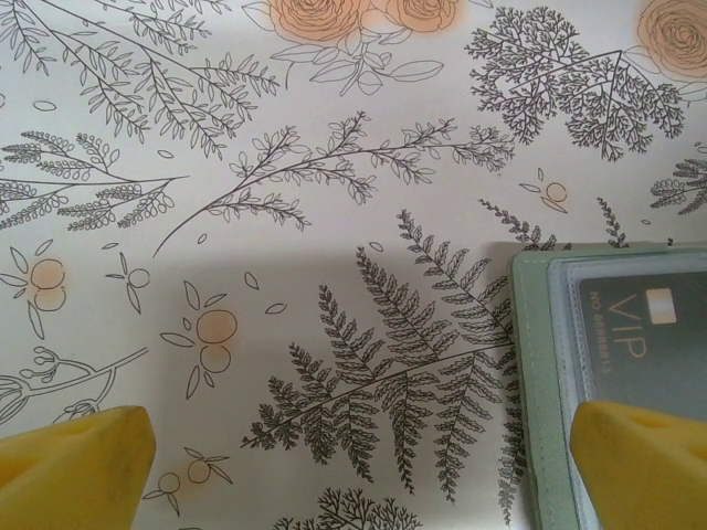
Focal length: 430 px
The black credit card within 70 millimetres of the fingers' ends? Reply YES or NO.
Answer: NO
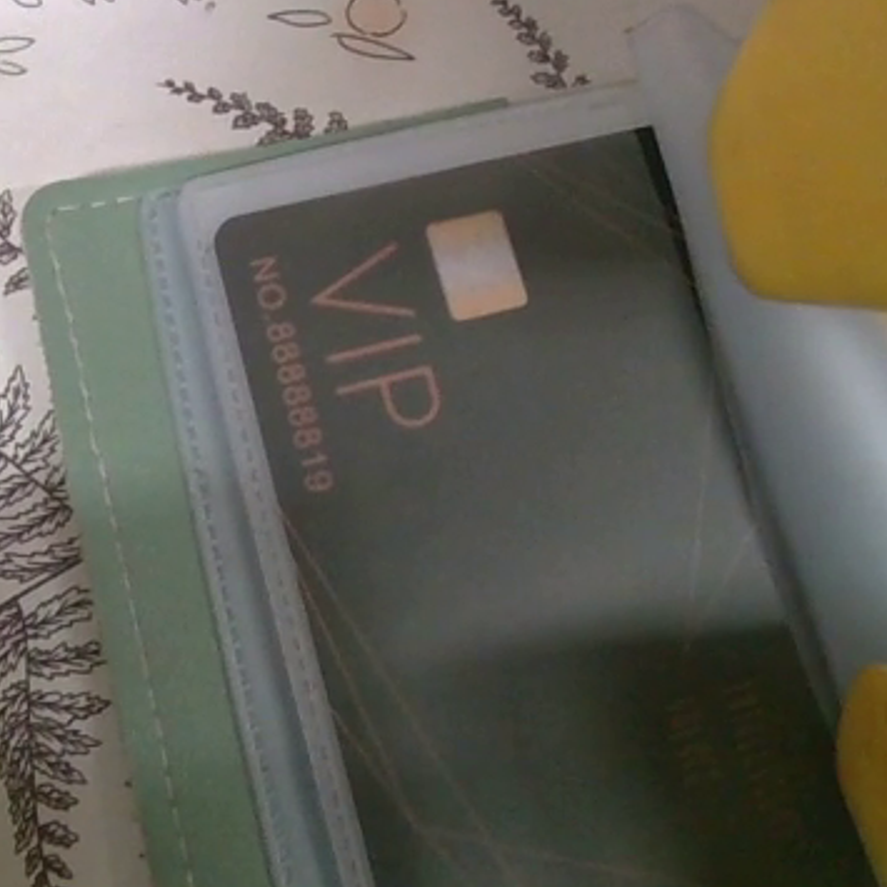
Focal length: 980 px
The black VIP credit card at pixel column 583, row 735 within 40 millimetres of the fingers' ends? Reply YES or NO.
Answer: YES
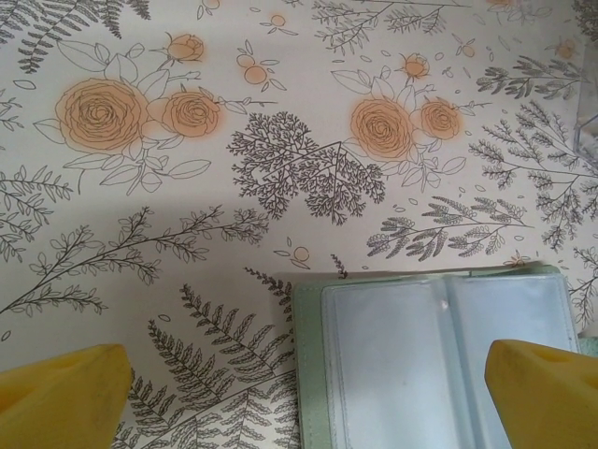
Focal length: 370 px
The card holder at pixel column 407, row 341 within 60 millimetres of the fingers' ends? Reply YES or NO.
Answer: NO
